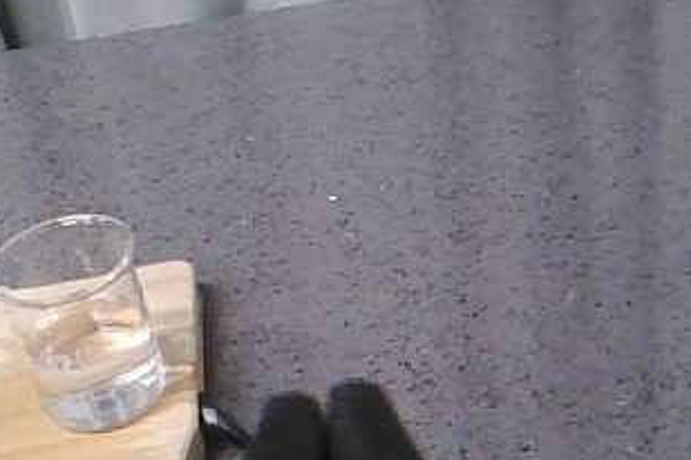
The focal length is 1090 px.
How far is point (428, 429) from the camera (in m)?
0.380
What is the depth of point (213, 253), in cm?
49.4
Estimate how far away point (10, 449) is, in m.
0.378
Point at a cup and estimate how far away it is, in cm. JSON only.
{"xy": [65, 284], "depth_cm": 36.7}
